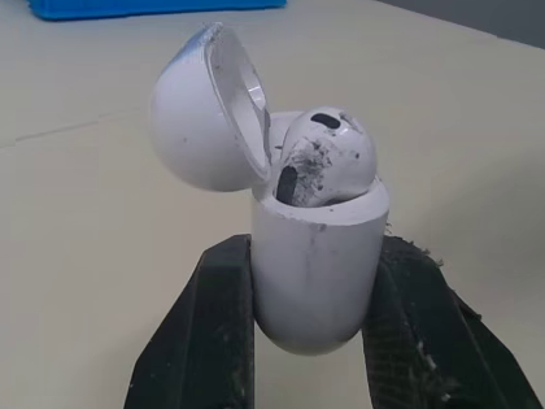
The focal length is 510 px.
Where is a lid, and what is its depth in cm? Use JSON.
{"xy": [208, 114], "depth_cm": 6.6}
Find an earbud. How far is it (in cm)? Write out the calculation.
Location: (330, 157)
Opposite edges: (325, 108), (325, 204)
Span in pixels = 204 - 108 = 96 px
Physical span ~ 1.4 cm
Distance = focal length * physical span / span in pixels = 510 * 1.4 / 96 = 7.4 cm
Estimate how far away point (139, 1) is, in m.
0.508
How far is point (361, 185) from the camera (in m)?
0.072
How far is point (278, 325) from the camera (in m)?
0.078
